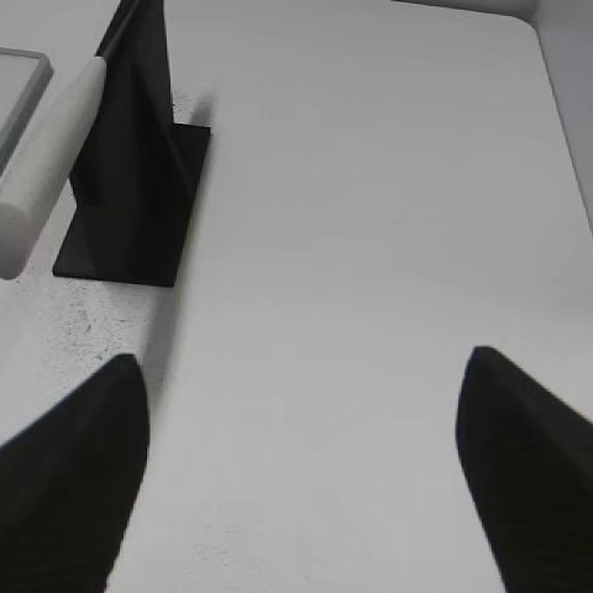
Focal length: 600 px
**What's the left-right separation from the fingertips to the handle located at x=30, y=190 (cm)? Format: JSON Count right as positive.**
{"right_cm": -10.9}

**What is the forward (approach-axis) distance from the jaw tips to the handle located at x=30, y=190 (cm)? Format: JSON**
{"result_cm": 14.0}

